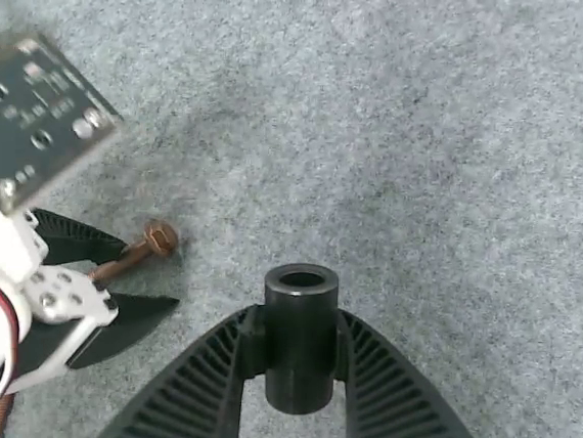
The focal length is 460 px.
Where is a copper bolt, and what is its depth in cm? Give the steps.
Position in the image: (159, 241)
Opposite edges: (112, 279), (172, 227)
Span in pixels = √((172 - 112)² + (279 - 227)²) = 79 px
True span ≈ 4.5 cm
Depth = focal length × true span / span in pixels = 460 × 4.5 / 79 = 26.2 cm
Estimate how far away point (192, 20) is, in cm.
29.9
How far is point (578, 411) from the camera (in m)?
0.194
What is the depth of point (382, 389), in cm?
9.8
